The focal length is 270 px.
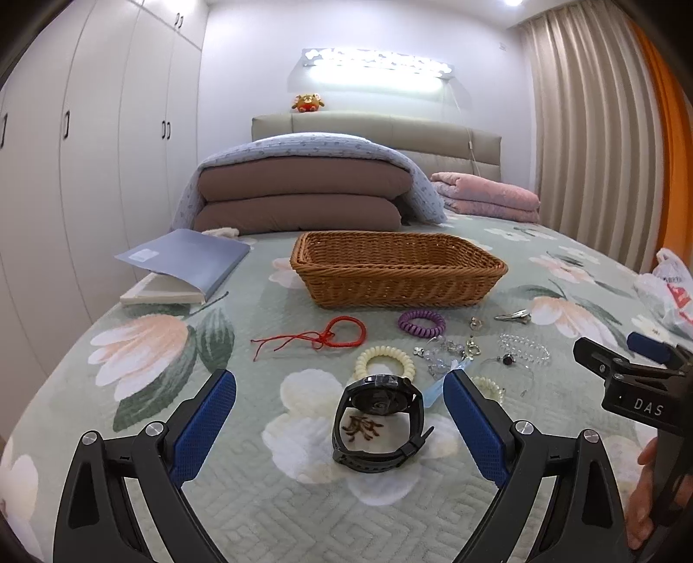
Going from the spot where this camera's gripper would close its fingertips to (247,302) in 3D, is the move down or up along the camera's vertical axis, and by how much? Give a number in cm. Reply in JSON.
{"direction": "up", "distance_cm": 2.7}

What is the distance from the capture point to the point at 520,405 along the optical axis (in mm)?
182

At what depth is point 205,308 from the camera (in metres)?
0.34

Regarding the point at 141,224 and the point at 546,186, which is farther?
the point at 546,186

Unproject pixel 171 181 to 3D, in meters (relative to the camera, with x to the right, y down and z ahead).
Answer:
(-1.134, -0.771, 1.404)

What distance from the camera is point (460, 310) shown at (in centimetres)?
33.7

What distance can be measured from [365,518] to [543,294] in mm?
462

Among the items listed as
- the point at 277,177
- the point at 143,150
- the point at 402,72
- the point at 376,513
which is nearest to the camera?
the point at 376,513

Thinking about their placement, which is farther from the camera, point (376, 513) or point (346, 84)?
point (346, 84)

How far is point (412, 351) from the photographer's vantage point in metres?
0.26

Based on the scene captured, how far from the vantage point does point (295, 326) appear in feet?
1.00

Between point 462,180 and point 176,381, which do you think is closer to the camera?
point 176,381

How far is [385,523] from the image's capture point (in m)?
0.11

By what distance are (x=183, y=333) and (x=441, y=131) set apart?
201.1 centimetres

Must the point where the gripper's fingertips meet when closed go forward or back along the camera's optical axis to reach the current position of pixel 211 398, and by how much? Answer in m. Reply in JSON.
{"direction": "back", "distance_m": 0.047}

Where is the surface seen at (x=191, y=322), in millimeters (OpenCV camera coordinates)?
(-191, 33, 302)

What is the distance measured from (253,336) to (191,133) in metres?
2.09

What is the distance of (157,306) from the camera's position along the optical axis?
1.119 feet

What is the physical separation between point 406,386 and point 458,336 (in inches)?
5.75

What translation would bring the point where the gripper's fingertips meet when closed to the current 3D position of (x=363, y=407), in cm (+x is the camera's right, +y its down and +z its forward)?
(1.6, 4.7, 5.5)

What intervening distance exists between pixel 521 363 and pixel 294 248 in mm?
313

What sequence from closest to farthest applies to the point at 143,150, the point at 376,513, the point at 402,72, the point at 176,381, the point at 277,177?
the point at 376,513
the point at 176,381
the point at 277,177
the point at 143,150
the point at 402,72

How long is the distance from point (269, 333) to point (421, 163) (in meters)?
1.79

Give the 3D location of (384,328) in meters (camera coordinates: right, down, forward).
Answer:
(0.049, 0.036, 0.298)

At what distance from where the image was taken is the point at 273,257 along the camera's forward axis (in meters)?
0.53

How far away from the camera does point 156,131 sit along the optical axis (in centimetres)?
110.3

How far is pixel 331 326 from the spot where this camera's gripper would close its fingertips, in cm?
17.2
